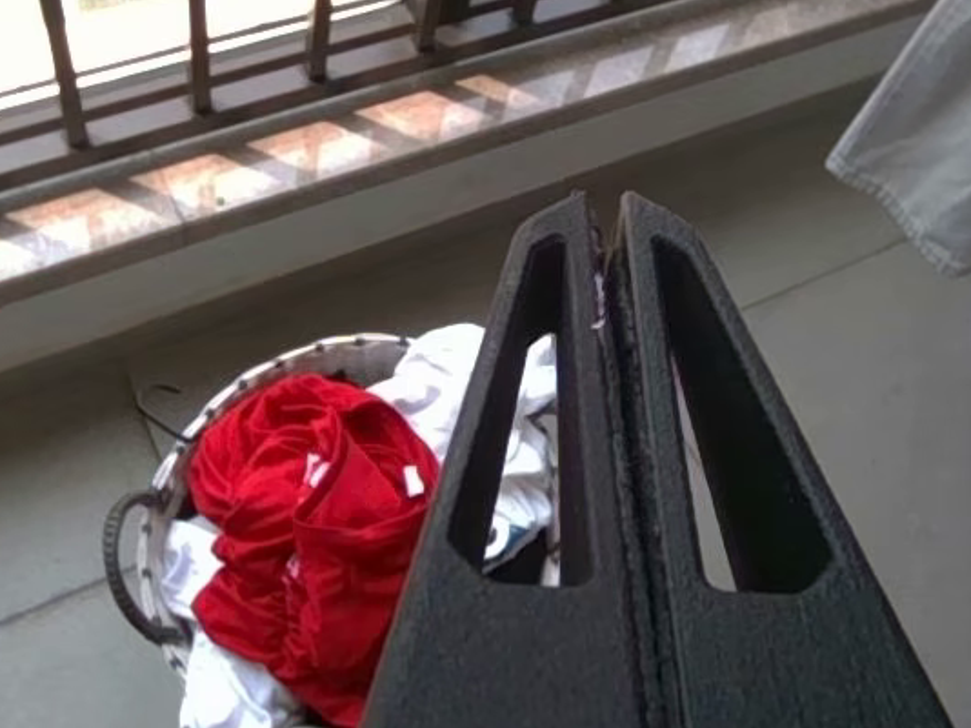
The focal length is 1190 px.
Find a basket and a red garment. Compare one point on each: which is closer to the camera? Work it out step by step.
Basket: at (355, 357), depth ≈ 115.6 cm
Red garment: at (315, 503), depth ≈ 97.2 cm
Depths: 97.2 < 115.6
Answer: red garment
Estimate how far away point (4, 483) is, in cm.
135.3
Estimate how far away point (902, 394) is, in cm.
163.6
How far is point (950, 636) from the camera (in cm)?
148.9
